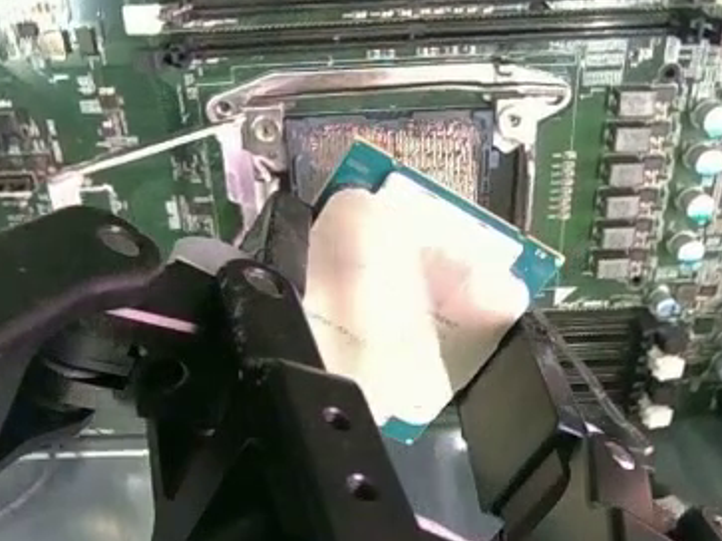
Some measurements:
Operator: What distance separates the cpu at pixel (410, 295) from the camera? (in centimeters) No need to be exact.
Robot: 14 cm.
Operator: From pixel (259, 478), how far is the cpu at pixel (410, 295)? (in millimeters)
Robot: 66 mm.
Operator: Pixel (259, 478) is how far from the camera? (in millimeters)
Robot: 84 mm.
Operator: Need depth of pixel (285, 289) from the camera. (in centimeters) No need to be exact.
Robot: 12 cm.
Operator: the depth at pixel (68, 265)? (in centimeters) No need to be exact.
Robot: 9 cm.
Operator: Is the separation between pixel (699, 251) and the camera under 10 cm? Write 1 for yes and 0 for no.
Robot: 0
